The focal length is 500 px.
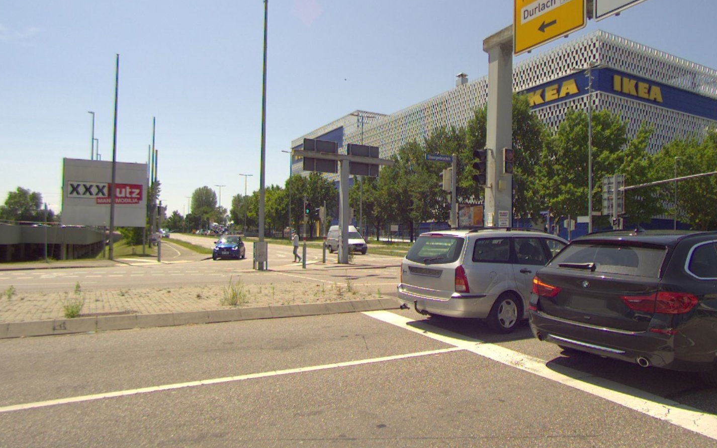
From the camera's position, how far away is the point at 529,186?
55.2 m

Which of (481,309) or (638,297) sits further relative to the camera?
(481,309)

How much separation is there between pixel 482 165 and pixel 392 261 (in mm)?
4610

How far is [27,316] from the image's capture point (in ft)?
22.5

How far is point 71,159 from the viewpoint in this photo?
109 ft

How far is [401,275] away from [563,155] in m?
54.0

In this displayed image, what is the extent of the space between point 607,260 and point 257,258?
20089mm

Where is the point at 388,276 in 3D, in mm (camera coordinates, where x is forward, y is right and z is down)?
(7610, 477, 775)

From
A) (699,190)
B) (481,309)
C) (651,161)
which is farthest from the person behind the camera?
(699,190)

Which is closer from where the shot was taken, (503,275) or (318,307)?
(503,275)

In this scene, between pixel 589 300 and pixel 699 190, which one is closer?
pixel 589 300

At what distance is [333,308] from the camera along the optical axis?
8.66 m

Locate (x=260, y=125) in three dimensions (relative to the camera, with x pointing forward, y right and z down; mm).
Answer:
(23453, -4549, -4445)

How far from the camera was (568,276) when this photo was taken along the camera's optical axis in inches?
184

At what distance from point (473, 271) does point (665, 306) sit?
2918 mm

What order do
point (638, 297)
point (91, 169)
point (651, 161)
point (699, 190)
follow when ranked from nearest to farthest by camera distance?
1. point (638, 297)
2. point (91, 169)
3. point (651, 161)
4. point (699, 190)

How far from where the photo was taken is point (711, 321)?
4443 millimetres

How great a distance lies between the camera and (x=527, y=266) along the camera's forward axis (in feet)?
16.7

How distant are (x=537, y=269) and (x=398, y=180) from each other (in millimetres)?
75236

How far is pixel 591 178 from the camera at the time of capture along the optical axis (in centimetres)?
4941

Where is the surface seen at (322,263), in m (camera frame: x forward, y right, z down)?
(25.32, -1.81, 1.91)

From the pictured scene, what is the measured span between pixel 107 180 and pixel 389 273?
31969mm

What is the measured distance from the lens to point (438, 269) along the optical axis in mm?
6647
